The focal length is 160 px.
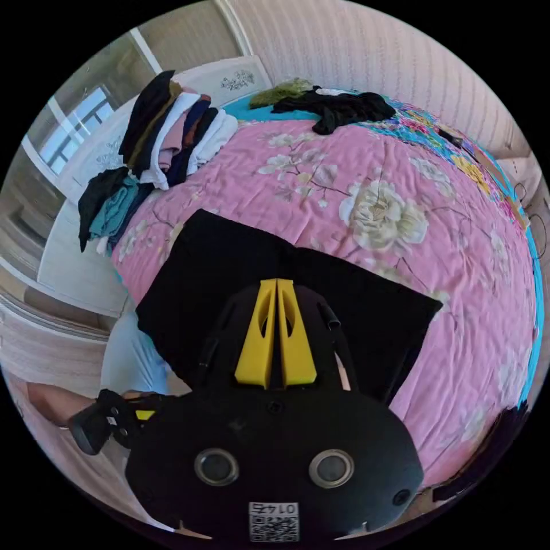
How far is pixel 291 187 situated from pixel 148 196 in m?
0.580

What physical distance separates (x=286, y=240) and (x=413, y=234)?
0.235 meters

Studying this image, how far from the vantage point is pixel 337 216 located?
0.885 ft

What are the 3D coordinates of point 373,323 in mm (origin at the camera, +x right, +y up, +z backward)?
(122, -52, -170)

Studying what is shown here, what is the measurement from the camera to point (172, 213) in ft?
1.192

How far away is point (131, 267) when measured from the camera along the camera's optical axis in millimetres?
362

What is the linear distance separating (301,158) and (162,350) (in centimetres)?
53.0

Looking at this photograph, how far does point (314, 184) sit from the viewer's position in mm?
304

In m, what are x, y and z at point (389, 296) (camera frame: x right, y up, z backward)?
(0.145, -0.020, -0.171)

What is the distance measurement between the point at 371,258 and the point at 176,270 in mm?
345

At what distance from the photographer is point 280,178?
0.328 metres

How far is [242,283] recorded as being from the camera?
0.776 feet

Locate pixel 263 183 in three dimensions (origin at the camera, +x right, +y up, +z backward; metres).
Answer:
(-0.026, 0.225, -0.332)

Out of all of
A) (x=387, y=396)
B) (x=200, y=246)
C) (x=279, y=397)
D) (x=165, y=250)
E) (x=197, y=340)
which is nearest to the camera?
(x=279, y=397)

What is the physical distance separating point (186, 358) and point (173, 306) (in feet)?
0.309

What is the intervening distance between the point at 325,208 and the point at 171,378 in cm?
61.0

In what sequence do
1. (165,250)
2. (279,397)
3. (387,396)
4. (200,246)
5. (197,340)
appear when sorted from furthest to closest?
(165,250)
(200,246)
(197,340)
(387,396)
(279,397)

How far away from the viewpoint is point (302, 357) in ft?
0.213

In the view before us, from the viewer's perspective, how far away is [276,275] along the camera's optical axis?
0.763 ft

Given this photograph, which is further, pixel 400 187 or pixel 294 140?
pixel 294 140

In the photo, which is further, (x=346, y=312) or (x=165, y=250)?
(x=165, y=250)

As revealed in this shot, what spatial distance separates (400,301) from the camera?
163 millimetres

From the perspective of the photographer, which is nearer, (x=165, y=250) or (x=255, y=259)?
(x=255, y=259)
